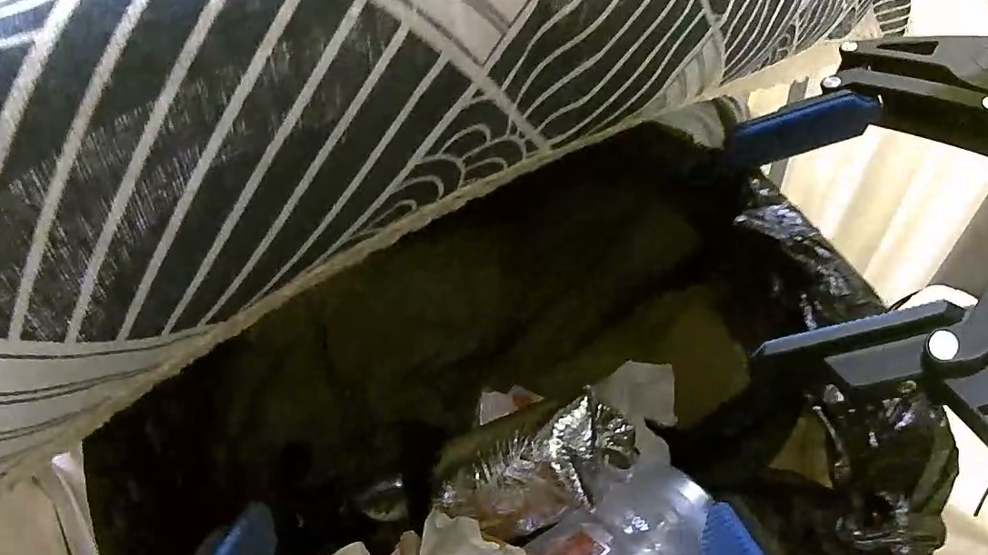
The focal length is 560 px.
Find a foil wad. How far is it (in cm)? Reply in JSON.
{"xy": [534, 464], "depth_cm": 21.6}
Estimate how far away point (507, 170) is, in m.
0.133
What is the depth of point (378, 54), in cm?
7.9
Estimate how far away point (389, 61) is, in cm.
8.1
